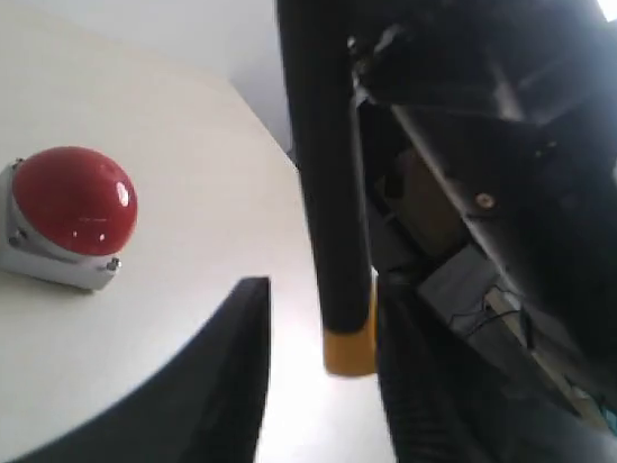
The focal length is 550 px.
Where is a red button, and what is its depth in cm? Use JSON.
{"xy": [73, 199], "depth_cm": 37.7}
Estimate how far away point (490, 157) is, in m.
0.20
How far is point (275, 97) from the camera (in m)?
1.26
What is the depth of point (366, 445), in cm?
55.6
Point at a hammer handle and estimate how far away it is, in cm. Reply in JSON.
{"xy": [318, 150], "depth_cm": 10.6}
